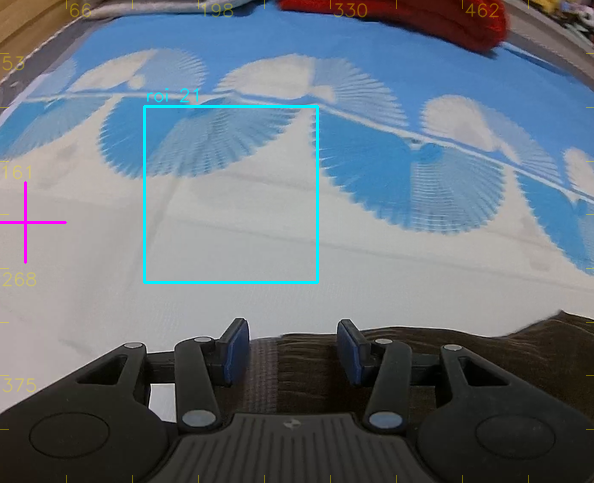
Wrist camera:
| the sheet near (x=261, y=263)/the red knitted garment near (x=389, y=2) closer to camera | the sheet |
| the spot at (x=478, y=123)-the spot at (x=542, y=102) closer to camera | the spot at (x=478, y=123) |
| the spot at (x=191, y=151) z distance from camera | 33.7 centimetres |
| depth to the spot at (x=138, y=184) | 30.9 centimetres |
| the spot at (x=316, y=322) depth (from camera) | 25.2 centimetres |
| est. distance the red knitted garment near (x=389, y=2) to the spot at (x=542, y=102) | 41.8 centimetres |
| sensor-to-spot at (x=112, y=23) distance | 56.6 centimetres |
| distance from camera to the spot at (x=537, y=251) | 30.6 centimetres |
